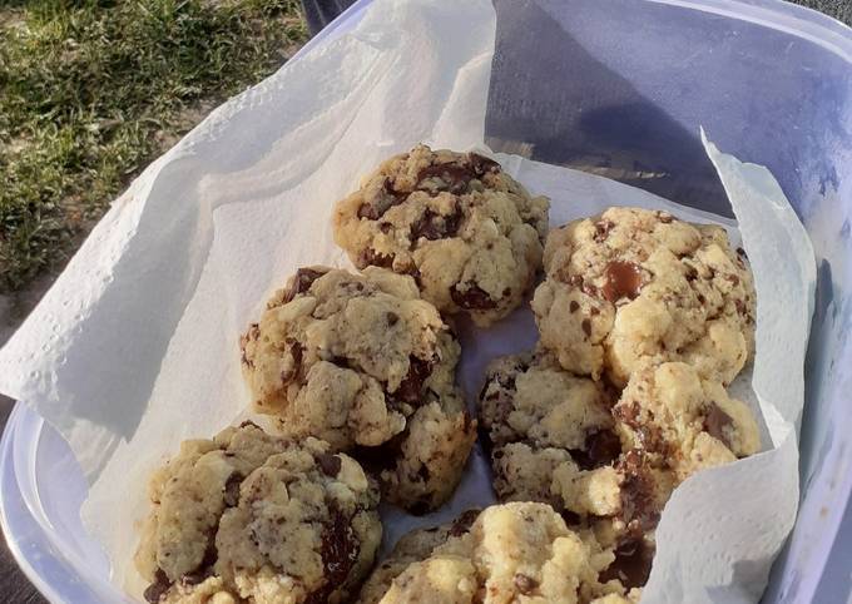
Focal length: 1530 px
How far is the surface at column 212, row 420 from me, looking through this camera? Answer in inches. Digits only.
17.6

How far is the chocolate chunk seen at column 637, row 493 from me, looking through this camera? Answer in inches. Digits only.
15.9

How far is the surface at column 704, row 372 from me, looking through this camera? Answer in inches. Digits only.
16.5

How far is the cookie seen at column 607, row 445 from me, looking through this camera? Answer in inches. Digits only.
16.6

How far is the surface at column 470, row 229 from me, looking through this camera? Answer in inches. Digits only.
17.9

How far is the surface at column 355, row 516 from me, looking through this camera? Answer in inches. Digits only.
15.9

